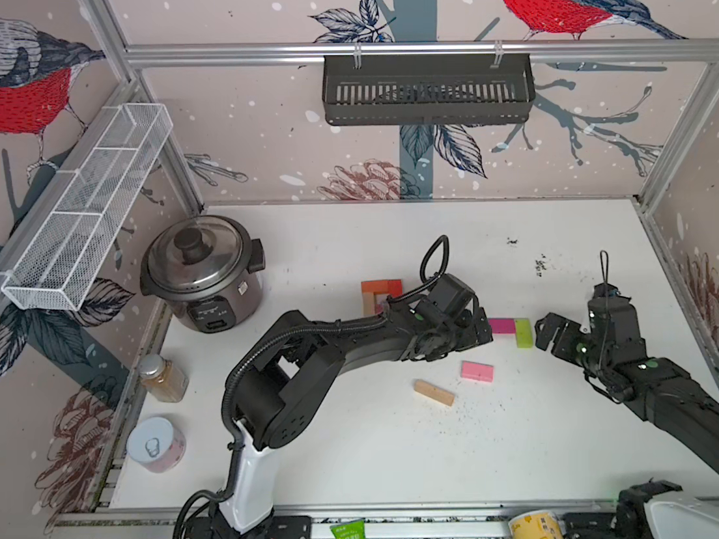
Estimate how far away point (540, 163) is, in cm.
120.0
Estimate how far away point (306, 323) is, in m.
0.55
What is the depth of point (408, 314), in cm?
72.4
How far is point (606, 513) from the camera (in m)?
0.77
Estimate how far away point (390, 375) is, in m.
0.92
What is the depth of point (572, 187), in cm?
125.3
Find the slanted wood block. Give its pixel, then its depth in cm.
(424, 388), 90.6 cm
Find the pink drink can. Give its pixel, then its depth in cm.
(154, 442), 80.1 cm
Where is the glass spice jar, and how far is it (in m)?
(161, 376), 0.843 m
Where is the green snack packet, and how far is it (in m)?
(352, 536), 0.742 m
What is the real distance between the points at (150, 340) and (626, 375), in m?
0.94
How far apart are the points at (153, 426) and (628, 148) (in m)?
1.18
